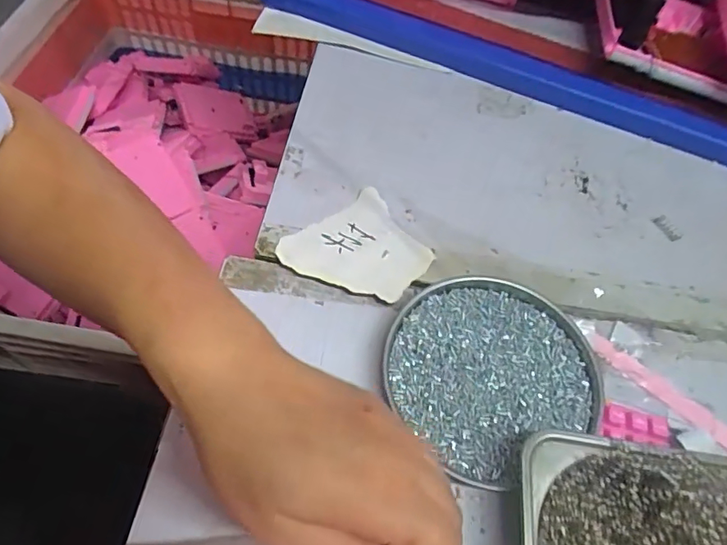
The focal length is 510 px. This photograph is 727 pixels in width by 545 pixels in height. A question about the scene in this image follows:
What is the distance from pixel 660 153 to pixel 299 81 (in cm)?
87.3

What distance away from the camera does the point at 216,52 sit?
3.875 ft

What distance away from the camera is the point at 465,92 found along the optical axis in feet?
1.62

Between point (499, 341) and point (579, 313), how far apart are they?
0.07m

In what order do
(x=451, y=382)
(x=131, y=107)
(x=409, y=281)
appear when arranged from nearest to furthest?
(x=451, y=382) < (x=409, y=281) < (x=131, y=107)

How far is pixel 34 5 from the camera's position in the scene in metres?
1.11

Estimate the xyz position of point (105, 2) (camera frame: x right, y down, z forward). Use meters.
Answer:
(-0.559, -0.583, 1.098)

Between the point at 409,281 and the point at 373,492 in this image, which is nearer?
the point at 373,492

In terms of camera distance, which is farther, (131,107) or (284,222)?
(131,107)

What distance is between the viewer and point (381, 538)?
0.20 m

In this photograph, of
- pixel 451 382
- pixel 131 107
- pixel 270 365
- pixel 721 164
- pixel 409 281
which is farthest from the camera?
pixel 131 107

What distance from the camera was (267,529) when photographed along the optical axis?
0.19 m

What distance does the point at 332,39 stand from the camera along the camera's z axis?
0.51 m

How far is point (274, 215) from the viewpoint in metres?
0.39

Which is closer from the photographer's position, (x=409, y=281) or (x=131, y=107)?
(x=409, y=281)

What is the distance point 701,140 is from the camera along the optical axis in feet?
1.50

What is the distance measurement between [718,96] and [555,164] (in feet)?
0.53

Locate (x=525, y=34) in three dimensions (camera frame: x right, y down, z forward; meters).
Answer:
(0.163, -0.240, 0.510)

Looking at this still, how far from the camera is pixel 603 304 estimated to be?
0.37 meters

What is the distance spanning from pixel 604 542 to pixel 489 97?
38.5cm

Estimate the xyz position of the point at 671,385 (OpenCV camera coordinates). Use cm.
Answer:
(21.2, 7.8, 34.9)

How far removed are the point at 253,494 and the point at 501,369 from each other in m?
0.20

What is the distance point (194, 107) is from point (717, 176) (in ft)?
3.15
